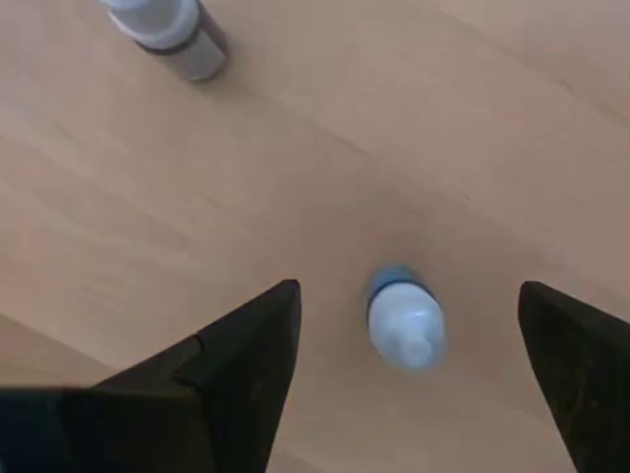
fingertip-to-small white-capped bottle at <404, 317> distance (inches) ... 0.6
